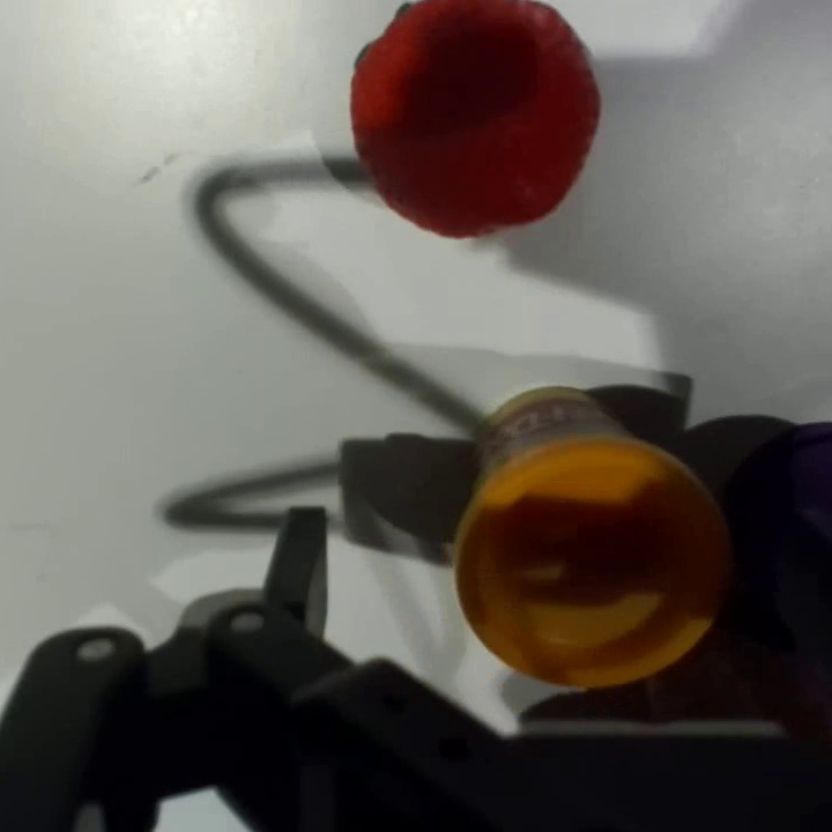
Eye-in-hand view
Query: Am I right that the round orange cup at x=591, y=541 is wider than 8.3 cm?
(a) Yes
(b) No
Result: (b)
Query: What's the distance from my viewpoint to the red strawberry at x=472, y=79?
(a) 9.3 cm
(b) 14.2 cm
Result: (b)
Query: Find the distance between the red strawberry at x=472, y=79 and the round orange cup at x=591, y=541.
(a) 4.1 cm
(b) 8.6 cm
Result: (b)
